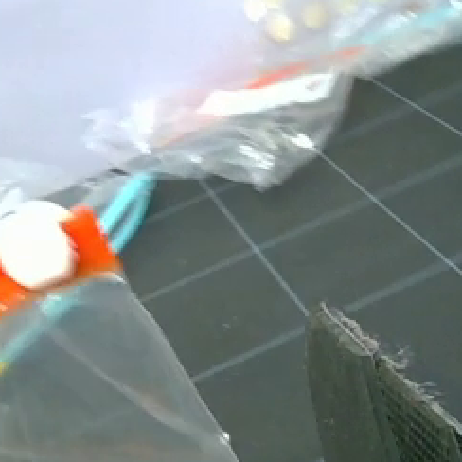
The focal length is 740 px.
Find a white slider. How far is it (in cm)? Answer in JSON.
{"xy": [33, 248], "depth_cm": 14.7}
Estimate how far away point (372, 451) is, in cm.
11.1
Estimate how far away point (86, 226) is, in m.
0.148
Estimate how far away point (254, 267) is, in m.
0.589
